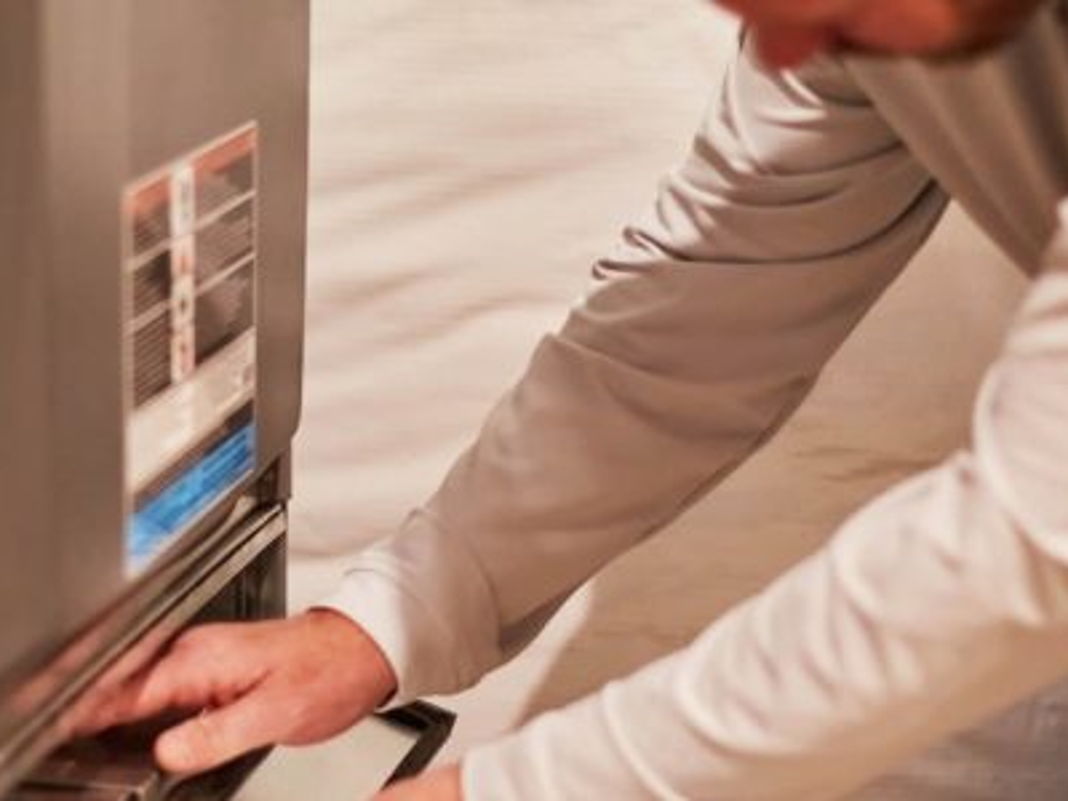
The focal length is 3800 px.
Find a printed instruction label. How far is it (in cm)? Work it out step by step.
Position in the image: (193, 337)
Edges: (150, 562), (214, 140)
Span in pixels = √((214 − 150)² + (562 − 140)²) = 427 px
Real span ≈ 24.1 cm
Distance = focal length × real span ÷ span in pixels = 3800 × 24.1 ÷ 427 = 214.5 cm
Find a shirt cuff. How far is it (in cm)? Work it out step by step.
Position in the image: (420, 612)
Edges: (380, 546), (465, 687)
Span in pixels = √((465 − 380)² + (687 − 546)²) = 165 px
Real span ≈ 10.3 cm
Distance = focal length × real span ÷ span in pixels = 3800 × 10.3 ÷ 165 = 237.2 cm
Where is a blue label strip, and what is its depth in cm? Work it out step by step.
Position in the image: (188, 497)
Edges: (126, 559), (254, 436)
Span in pixels = √((254 − 126)² + (559 − 436)²) = 178 px
Real span ≈ 10.2 cm
Distance = focal length × real span ÷ span in pixels = 3800 × 10.2 ÷ 178 = 217.8 cm
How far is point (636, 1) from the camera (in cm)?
262.3
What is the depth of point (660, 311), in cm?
238.6
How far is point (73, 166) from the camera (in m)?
1.934
